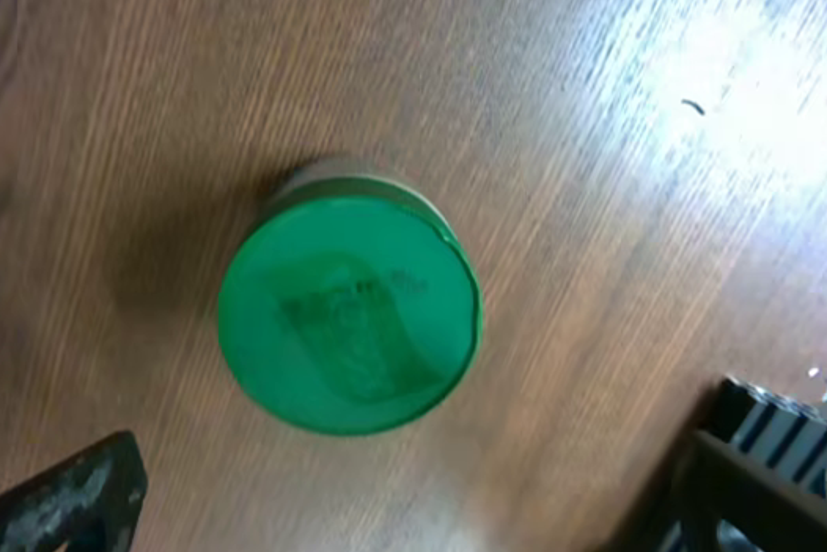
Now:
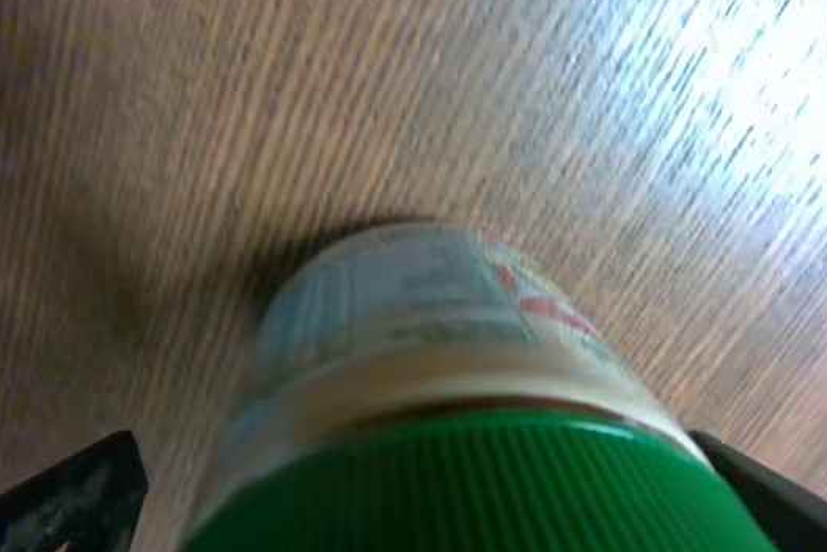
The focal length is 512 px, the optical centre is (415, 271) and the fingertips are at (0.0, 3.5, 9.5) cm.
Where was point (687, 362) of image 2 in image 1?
[510, 244]
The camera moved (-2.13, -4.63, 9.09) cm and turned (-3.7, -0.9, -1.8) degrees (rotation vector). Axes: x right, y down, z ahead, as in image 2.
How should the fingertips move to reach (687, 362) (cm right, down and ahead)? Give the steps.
Match in image 1: (510, 244)
Lens distortion: small
Without the rotation = (510, 244) rotated by (3.7, 0.9, 1.8) degrees = (520, 214)
Parallax in x = 520 - 687 = -167 px
Pixels from centre = 520 - 415 = 105 px
Depth = (focal length · move right - pixels from centre · move ahead) / parallax = (512 · (-2.13) - 105 · 9.09) / (-167) = (-1090.56 - 954.45) / (-167) = -2045.01 / (-167) = 12.2 cm
Right of the camera = (x - centre x) · depth / focal length = (687 - 415) · 12.2 / 512 = 6.5 cm
Down from the camera = (y - centre y) · depth / focal length = (362 - 271) · 12.2 / 512 = 2.2 cm
From the fingertips = (right, down, depth) - fingertips = (6.5, 2.2, 12.2) - (0.0, 3.5, 9.5) = (6.5, -1.3, 2.7) cm
Between the fingers? no
